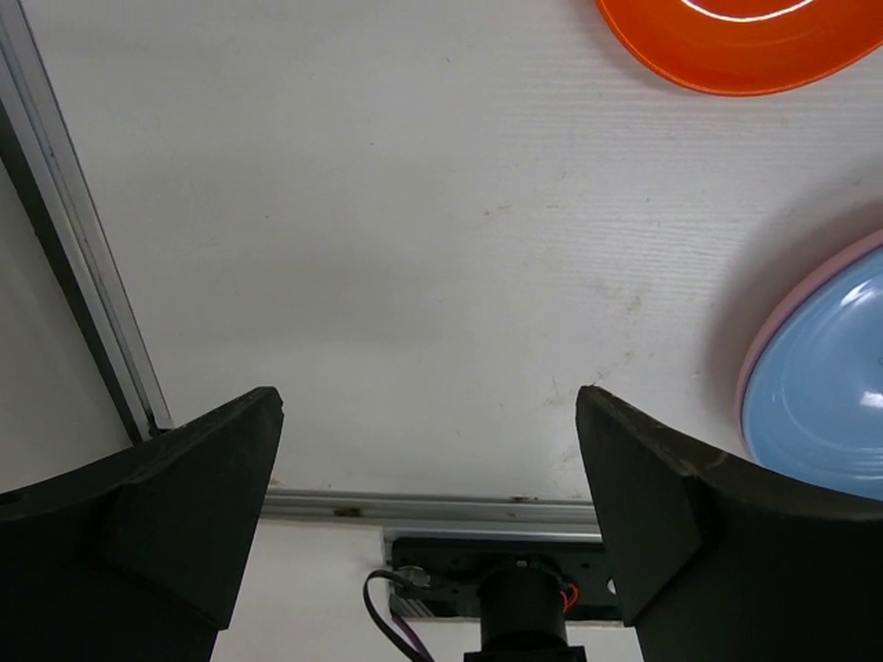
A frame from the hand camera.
Input: If you stood where the camera is, facing the same way, which way, right or left, would you turn your head to look straight at the blue plate at pixel (814, 393)?
Output: right
Input: If the left and right halves of the photo were swapped, would the part of the blue plate at pixel (814, 393) end up in the right half?
Output: no
